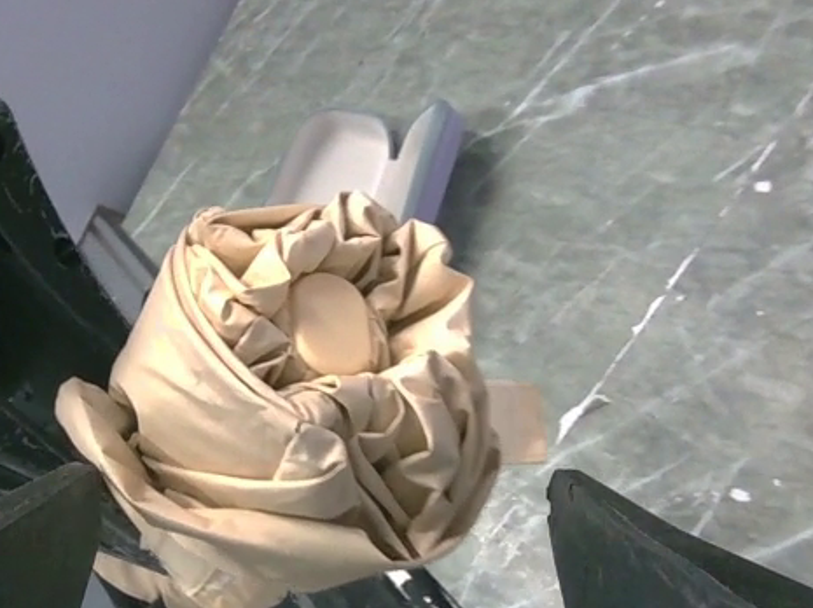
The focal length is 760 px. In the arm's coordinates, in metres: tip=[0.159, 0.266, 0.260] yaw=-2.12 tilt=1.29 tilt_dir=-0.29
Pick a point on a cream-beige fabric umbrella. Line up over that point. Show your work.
Cream-beige fabric umbrella: pixel (289, 439)
Where the gripper would land: (321, 479)
Gap right in the image ≈ 0.012 m (measured parallel to the ground, though from here the point appears left of the landing spot)
Gap up in the image ≈ 0.001 m
Image right, in the arm's axes = (cos(yaw), sin(yaw)) = (cos(-2.12), sin(-2.12)) = (-0.522, -0.853)
Image up, in the arm's axes = (-sin(yaw), cos(yaw)) = (0.853, -0.522)
Move = gap right × image right + gap up × image up = 0.012 × (-0.522, -0.853) + 0.001 × (0.853, -0.522) = (-0.005, -0.011) m
New position = tip + move = (0.159, 0.266) + (-0.005, -0.011) = (0.154, 0.255) m
Distance to move = √((-0.005)² + (-0.011)²) = 0.012 m
Already lined up (within 0.02 m)? 0.012 < 0.02, so yes
